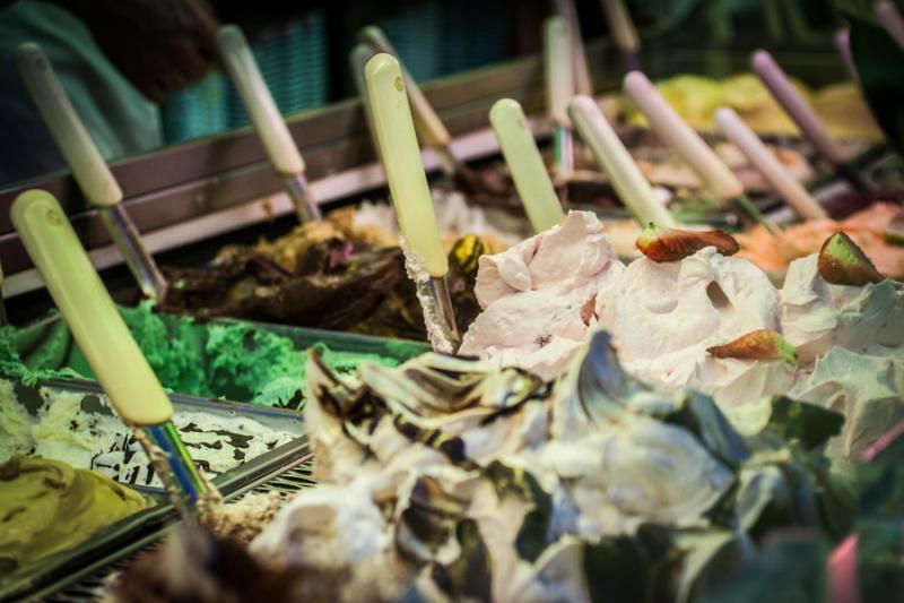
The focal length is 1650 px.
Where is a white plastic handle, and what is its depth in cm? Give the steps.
Position in the image: (67, 127)
Opposite edges: (20, 44), (111, 206)
Span in pixels = sqrt((111 - 20)**2 + (206 - 44)**2) = 186 px
Actual span ~ 12.8 cm
Distance = focal length * actual span / span in pixels = 1650 * 12.8 / 186 = 113.5 cm
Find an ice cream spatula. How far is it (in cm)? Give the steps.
Position in the image: (107, 342)
Opposite edges: (24, 192), (193, 514)
Span in pixels = sqrt((193 - 24)**2 + (514 - 192)**2) = 364 px
Actual span ~ 17.7 cm
Distance = focal length * actual span / span in pixels = 1650 * 17.7 / 364 = 80.2 cm
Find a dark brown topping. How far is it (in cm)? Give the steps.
Position in the image: (683, 242)
Opposite edges: (637, 243), (737, 242)
Span in pixels = sqrt((737 - 637)**2 + (243 - 242)**2) = 100 px
Actual span ~ 5.5 cm
Distance = focal length * actual span / span in pixels = 1650 * 5.5 / 100 = 90.8 cm
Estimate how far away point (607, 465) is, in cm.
71.8
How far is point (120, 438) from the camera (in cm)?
94.7
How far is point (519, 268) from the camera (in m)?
0.937
